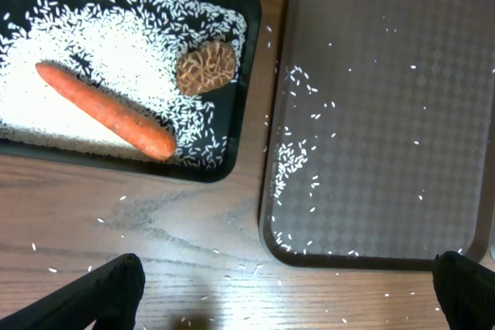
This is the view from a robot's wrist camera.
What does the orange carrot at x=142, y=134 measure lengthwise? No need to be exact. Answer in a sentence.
I'd guess 6 inches.

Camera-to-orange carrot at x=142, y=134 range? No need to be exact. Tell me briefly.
Roughly 11 inches from the viewpoint.

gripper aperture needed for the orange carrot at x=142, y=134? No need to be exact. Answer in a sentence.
My estimate is 1 inch.

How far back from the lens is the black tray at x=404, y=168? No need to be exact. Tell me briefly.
Approximately 15 inches.

